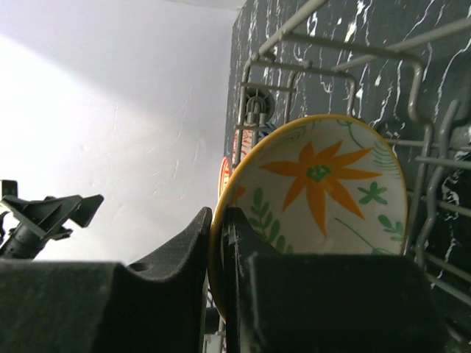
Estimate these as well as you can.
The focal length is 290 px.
If someone slid the orange flower near column 318, row 173 farther out on the gripper's same side, would it move right or left as seen by the camera?
right
If this image were projected onto a see-through screen, is the bowl near column 319, row 187 on the right or left for viewers behind the screen?
left
